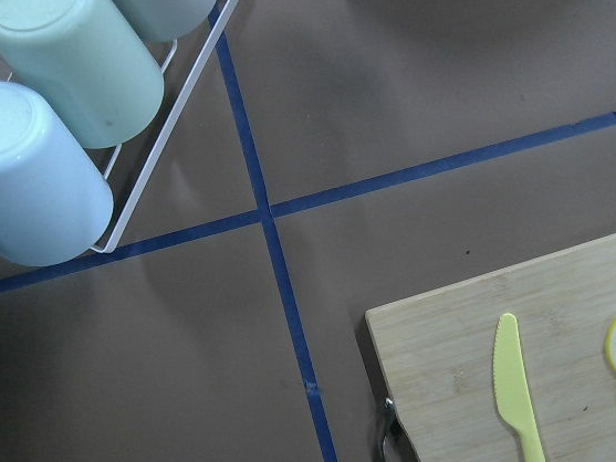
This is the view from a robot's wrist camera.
the surface at (x=217, y=203) depth	15.4 inches.
the surface at (x=60, y=389) depth	15.2 inches.
the surface at (x=278, y=285) depth	15.1 inches.
the surface at (x=503, y=158) depth	15.0 inches.
the surface at (x=566, y=8) depth	15.3 inches.
the surface at (x=299, y=343) depth	14.9 inches.
measured depth of the surface at (x=55, y=91)	10.5 inches.
